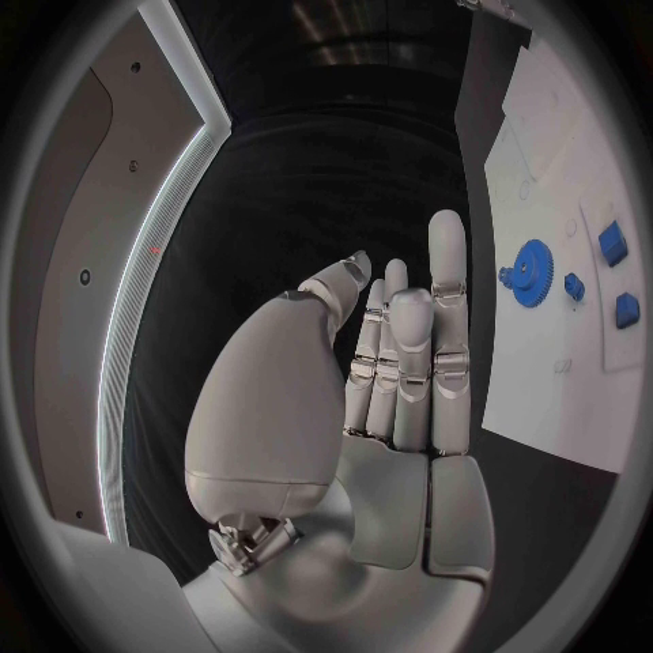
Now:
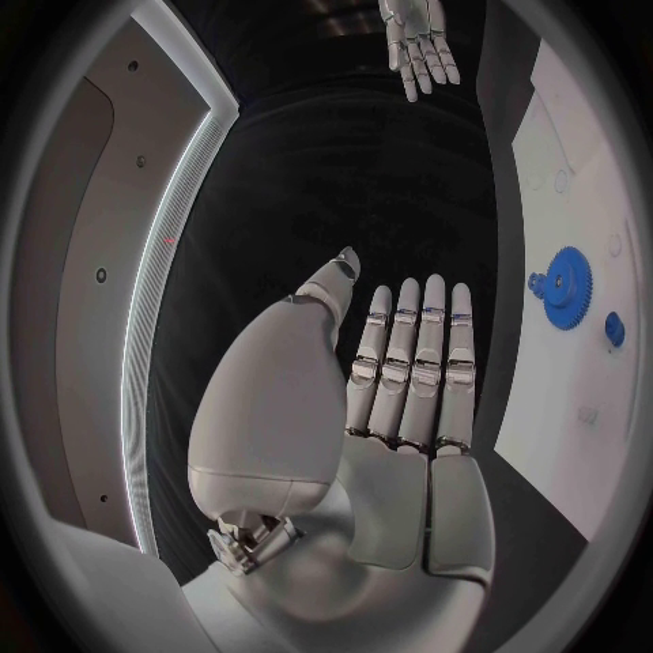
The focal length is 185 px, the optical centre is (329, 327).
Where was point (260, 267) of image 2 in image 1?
[247, 280]
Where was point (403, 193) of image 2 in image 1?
[386, 215]
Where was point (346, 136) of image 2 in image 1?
[333, 160]
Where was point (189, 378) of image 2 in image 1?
[170, 391]
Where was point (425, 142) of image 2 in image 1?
[406, 168]
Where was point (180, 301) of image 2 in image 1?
[163, 311]
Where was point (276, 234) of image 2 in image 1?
[264, 249]
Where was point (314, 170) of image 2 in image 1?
[303, 191]
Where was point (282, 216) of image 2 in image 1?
[270, 233]
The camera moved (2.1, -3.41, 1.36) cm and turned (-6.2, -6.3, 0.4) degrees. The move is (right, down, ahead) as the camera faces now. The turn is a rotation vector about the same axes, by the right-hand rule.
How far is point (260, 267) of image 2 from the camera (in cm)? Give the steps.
Match in image 1: (247, 280)
Lens distortion: too large to triangulate
Depth by eye ~ 69.3 cm
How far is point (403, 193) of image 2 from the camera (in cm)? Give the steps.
Match in image 1: (386, 215)
Lens distortion: too large to triangulate
Depth by eye ~ 55.1 cm
